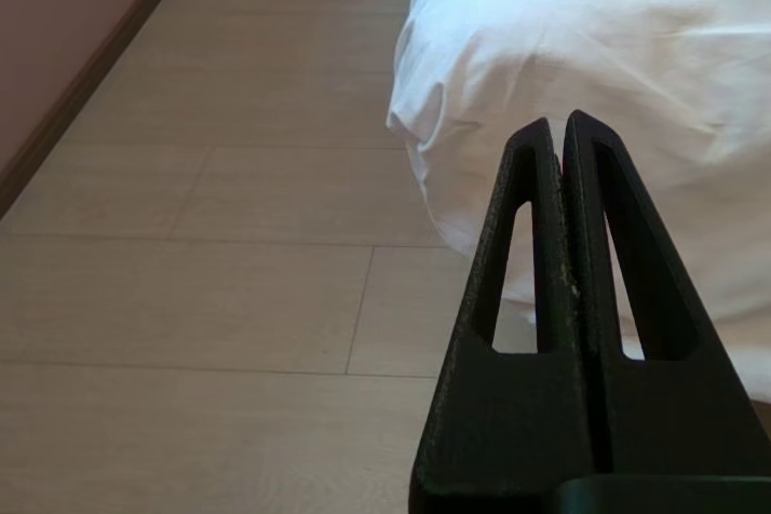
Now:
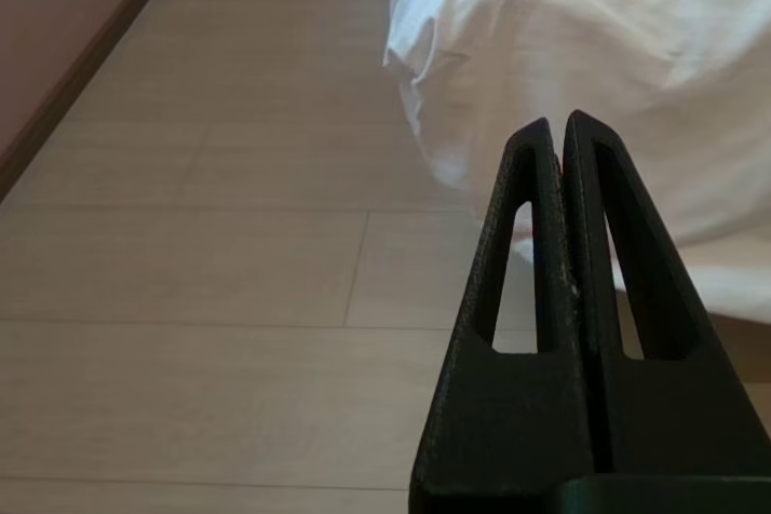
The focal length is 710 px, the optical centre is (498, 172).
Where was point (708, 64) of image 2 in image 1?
[755, 137]
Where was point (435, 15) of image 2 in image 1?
[444, 80]
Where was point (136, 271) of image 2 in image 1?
[130, 308]
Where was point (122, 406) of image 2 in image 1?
[111, 458]
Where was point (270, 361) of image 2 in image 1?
[268, 410]
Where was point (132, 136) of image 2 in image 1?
[130, 160]
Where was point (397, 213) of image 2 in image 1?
[404, 248]
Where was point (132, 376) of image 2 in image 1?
[122, 424]
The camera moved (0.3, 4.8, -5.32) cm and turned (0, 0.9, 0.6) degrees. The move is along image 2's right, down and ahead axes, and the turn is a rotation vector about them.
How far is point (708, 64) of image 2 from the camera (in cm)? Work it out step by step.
In image 1: (755, 137)
Lens distortion: small
With the camera's turn undone = (755, 137) rotated by (0, -0.9, -0.6) degrees = (742, 135)
Disparity in y = 135 − 64 = 71 px
Pixels from centre = 135 − 172 = -37 px
Depth = (focal length × move down − pixels from centre × move ahead) ÷ disparity = (710 × 4.8 − (-37) × (-5.32)) ÷ 71 = (3408 − 196.84) ÷ 71 = 3211.16 ÷ 71 = 45.2 cm
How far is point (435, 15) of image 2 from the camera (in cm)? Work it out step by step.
In image 1: (444, 80)
Lens distortion: small
With the camera's turn undone = (444, 80) rotated by (0, -0.9, -0.6) degrees = (432, 81)
Disparity in y = 81 − 15 = 66 px
Pixels from centre = 81 − 172 = -91 px
Depth = (focal length × move down − pixels from centre × move ahead) ÷ disparity = (710 × 4.8 − (-91) × (-5.32)) ÷ 66 = (3408 − 484.12) ÷ 66 = 2923.88 ÷ 66 = 44.3 cm
